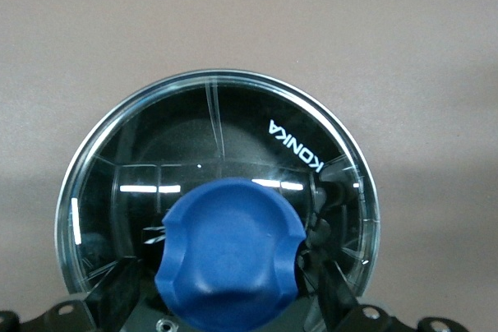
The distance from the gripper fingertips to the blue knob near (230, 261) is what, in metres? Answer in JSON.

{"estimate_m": 0.045}

